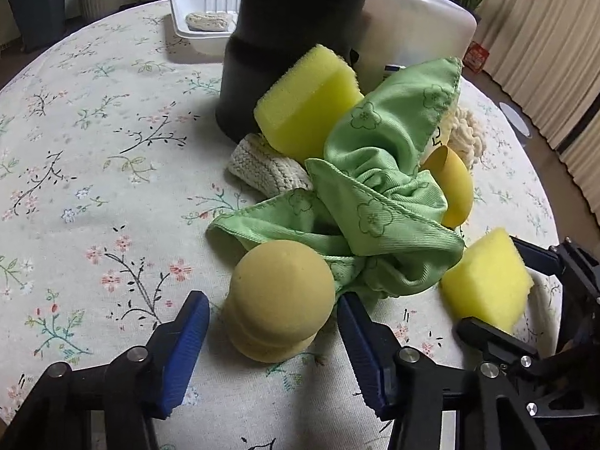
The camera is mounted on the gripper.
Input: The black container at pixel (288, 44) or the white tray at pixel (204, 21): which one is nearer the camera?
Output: The black container at pixel (288, 44) and the white tray at pixel (204, 21) differ in depth, and the closer of them is the black container.
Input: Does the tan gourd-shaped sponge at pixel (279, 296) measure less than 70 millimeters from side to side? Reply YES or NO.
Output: YES
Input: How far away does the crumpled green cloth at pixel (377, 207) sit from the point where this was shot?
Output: The camera depth at the crumpled green cloth at pixel (377, 207) is 101 millimeters.
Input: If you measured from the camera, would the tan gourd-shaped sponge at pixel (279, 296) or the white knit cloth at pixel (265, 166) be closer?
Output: Measured from the camera, the closer of the tan gourd-shaped sponge at pixel (279, 296) and the white knit cloth at pixel (265, 166) is the tan gourd-shaped sponge.
